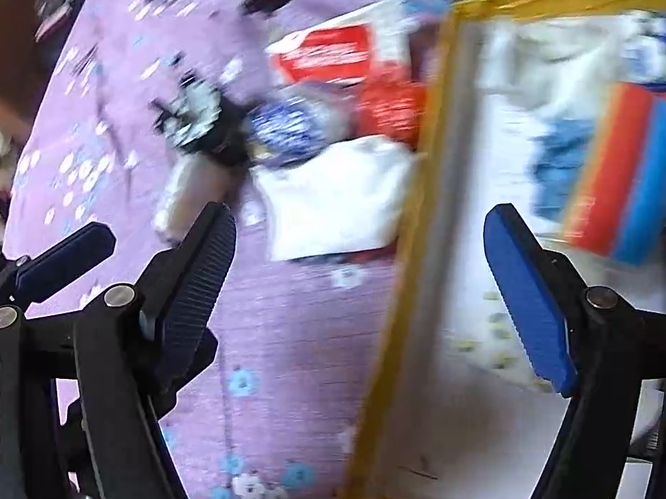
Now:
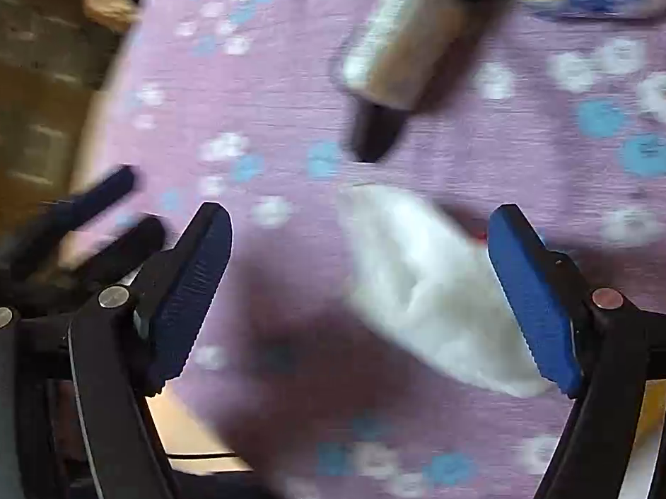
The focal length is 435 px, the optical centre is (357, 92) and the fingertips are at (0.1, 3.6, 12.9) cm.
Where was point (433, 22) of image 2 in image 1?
[204, 182]
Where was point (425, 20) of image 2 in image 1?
[198, 182]
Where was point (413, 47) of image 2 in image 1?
[193, 200]
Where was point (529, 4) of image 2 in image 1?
[262, 160]
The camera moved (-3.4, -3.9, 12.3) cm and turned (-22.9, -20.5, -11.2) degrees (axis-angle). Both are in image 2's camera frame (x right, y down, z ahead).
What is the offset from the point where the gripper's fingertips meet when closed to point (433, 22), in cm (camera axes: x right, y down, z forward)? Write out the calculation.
In image 1: (204, 182)
Lens distortion: too large to triangulate
Depth by eye ≈ 20.3 cm
Right of the camera = (x - centre x) * depth / focal length = (433 - 357) * 20.3 / 435 = 3.5 cm
Down from the camera = (y - centre y) * depth / focal length = (22 - 92) * 20.3 / 435 = -3.3 cm
From the fingertips = (right, down, depth) - fingertips = (3.5, -3.3, 20.3) - (0.1, 3.6, 12.9) = (3.4, -6.9, 7.4) cm
Between the fingers? no
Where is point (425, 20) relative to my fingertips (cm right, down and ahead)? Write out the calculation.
In image 1: (198, 182)
Lens distortion: too large to triangulate
Depth by eye ≈ 19.9 cm
Right of the camera = (x - centre x) * depth / focal length = (425 - 357) * 19.9 / 435 = 3.1 cm
Down from the camera = (y - centre y) * depth / focal length = (20 - 92) * 19.9 / 435 = -3.3 cm
From the fingertips = (right, down, depth) - fingertips = (3.1, -3.3, 19.9) - (0.1, 3.6, 12.9) = (3.0, -6.9, 7.0) cm
Between the fingers? no
